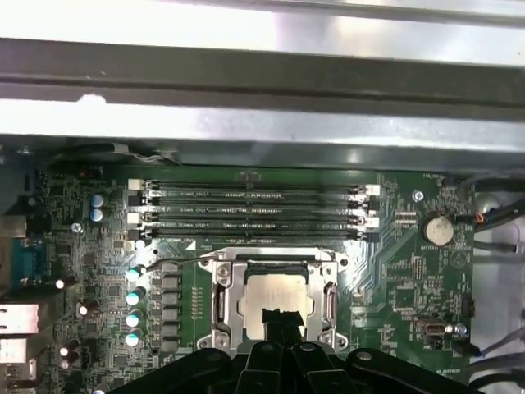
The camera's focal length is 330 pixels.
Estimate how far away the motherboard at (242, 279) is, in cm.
22.1
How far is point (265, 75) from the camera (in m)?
0.068
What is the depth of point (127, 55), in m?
0.065
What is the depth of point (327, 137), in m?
0.070
